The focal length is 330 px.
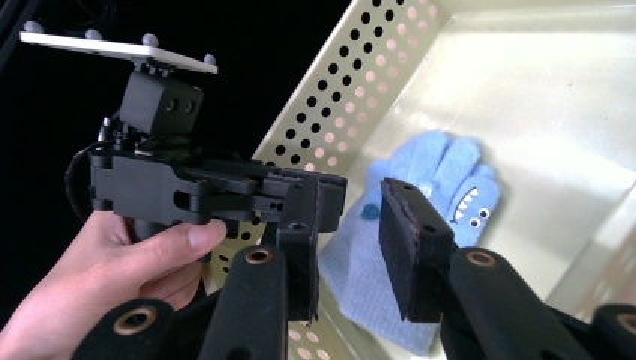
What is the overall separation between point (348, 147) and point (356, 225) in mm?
91

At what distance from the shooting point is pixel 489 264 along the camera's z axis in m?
0.064

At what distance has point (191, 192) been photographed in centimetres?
14.8

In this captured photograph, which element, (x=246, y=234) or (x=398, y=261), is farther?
(x=246, y=234)

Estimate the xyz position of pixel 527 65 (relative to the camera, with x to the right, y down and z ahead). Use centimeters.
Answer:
(13.5, -7.4, 20.9)

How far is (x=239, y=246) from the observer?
0.870 ft

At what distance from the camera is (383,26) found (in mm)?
253

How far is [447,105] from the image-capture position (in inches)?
9.56

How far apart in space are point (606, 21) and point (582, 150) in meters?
0.081

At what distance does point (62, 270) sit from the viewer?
0.576 feet

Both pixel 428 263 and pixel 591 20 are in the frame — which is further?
pixel 591 20

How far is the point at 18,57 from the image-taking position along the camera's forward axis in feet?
2.045

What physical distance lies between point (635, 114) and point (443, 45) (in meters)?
0.148

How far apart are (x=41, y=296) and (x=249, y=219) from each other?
0.116m

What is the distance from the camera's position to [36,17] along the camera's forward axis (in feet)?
1.978

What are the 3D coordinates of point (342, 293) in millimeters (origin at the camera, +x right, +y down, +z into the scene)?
(16, 71, 203)
